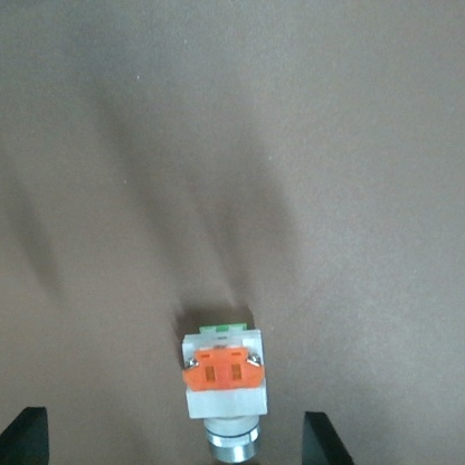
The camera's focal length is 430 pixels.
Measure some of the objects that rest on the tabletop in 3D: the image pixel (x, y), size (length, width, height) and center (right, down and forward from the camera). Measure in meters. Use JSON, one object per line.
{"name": "white and orange push button switch", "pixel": [225, 377], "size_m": [0.063, 0.036, 0.030], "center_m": [-0.001, 0.076, 0.205]}

